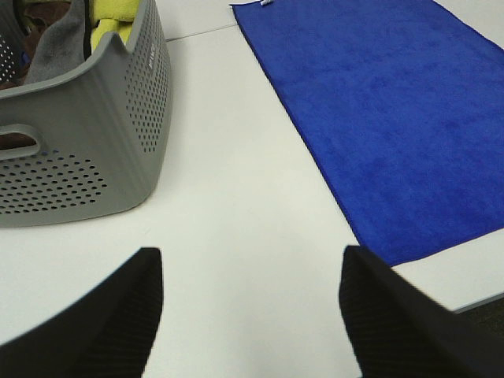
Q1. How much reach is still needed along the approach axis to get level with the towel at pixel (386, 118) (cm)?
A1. About 40.1 centimetres

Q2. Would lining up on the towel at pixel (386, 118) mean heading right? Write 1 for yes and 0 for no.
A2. 1

